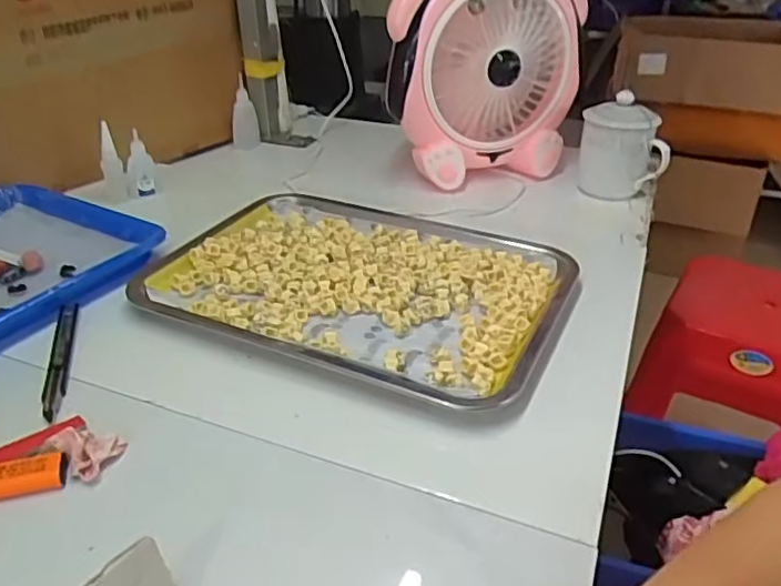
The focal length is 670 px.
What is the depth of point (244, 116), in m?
0.946
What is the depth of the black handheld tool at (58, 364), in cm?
52.9
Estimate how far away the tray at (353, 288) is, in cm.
61.1
